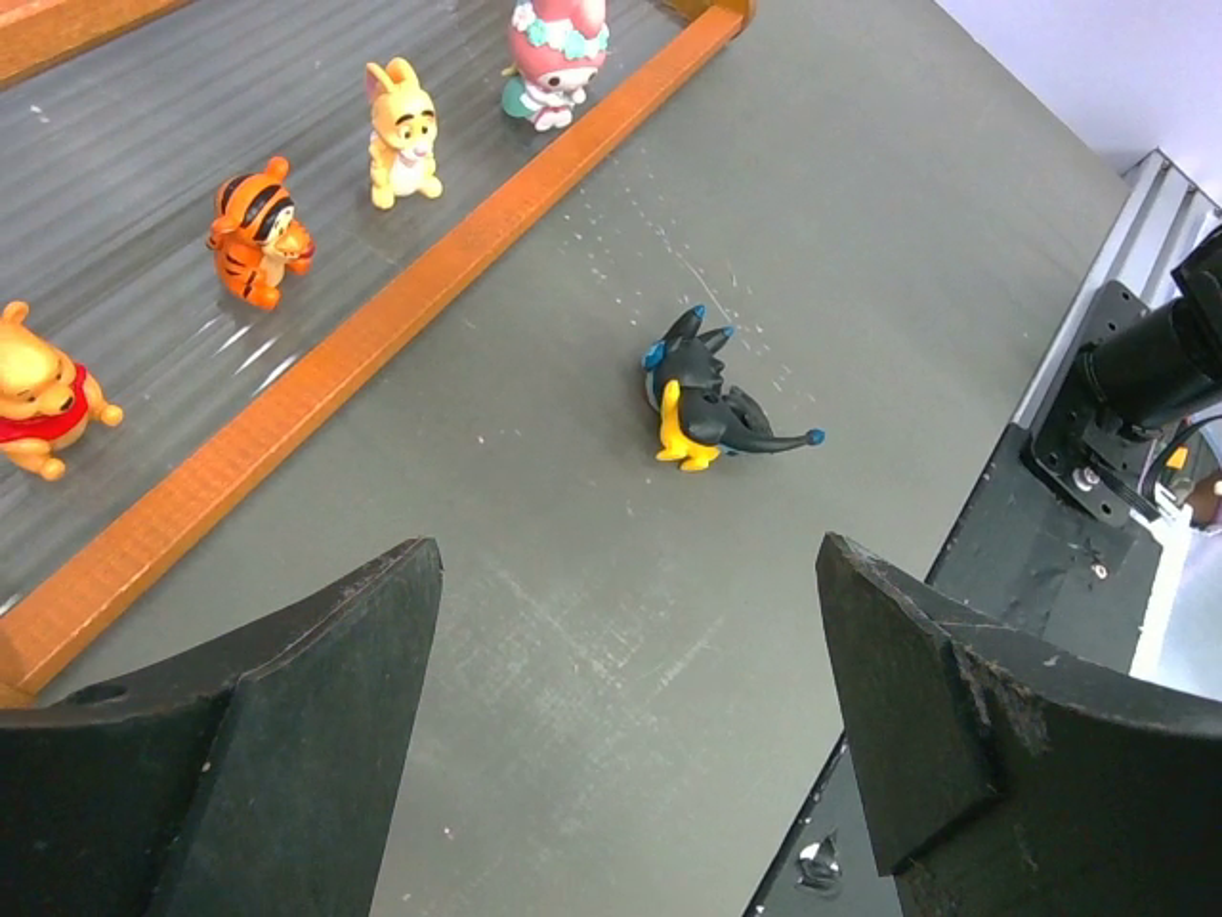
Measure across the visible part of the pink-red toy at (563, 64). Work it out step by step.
Real size ≈ 3.8 cm
Edge pixels: (513, 60), (601, 68)
Apparent size = √((601 - 513)² + (68 - 60)²) = 88 px
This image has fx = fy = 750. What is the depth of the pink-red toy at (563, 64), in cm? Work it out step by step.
Depth = focal length × real size / apparent size = 750 × 3.8 / 88 = 32.4 cm
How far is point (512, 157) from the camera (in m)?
0.354
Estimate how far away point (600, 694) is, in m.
0.279
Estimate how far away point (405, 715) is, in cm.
12.7
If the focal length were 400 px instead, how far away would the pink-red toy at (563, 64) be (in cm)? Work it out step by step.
Depth = focal length × real size / apparent size = 400 × 3.8 / 88 = 17.3 cm
